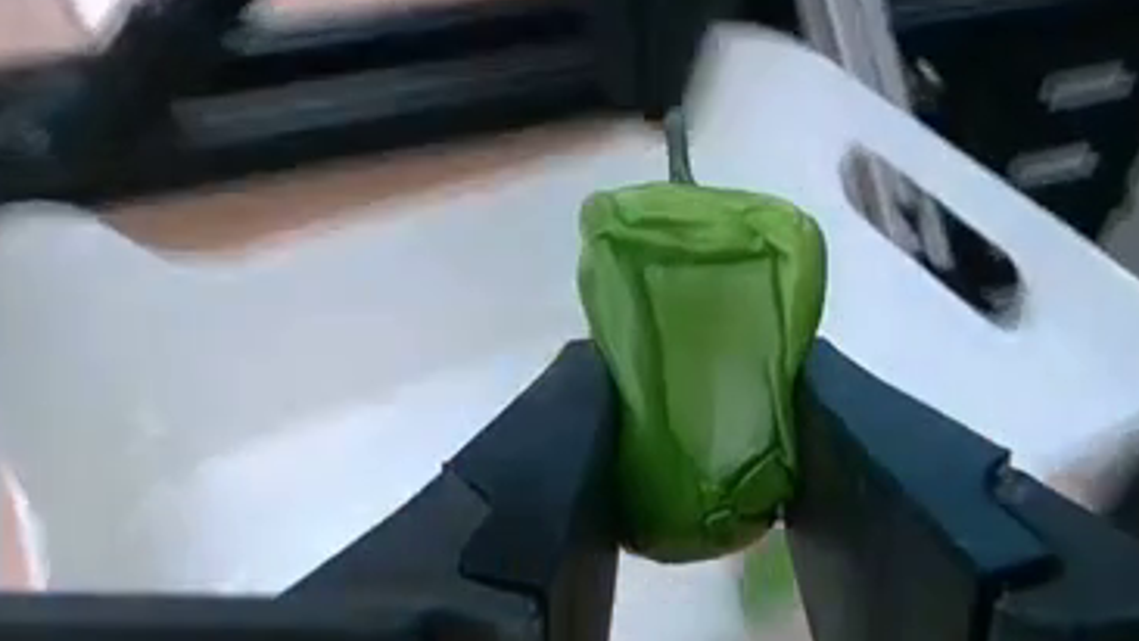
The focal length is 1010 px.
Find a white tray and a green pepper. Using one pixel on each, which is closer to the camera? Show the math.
White tray: pixel (210, 406), depth: about 23.9 cm
Green pepper: pixel (701, 259), depth: about 9.6 cm
Comparison: 9.6 < 23.9
Answer: green pepper
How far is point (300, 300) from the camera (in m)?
0.235
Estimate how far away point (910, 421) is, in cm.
8.4
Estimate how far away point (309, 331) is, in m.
0.241
